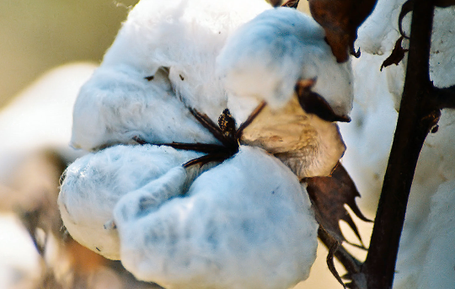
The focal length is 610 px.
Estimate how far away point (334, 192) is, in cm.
17.6
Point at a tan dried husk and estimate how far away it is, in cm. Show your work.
Position in the image: (297, 139)
Endpoints: (253, 121), (340, 157)
Apparent size = sqrt((340 - 253)^2 + (157 - 121)^2) = 94 px
Actual size: about 2.2 cm
Depth = focal length * actual size / apparent size = 610 * 2.2 / 94 = 14.3 cm
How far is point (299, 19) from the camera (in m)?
0.14
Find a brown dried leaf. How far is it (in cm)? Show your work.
Position in the image: (334, 202)
Endpoints: (327, 177), (348, 242)
Apparent size = sqrt((348 - 327)^2 + (242 - 177)^2) = 68 px
Actual size: about 2.0 cm
Depth = focal length * actual size / apparent size = 610 * 2.0 / 68 = 17.9 cm
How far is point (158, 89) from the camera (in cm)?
16.4
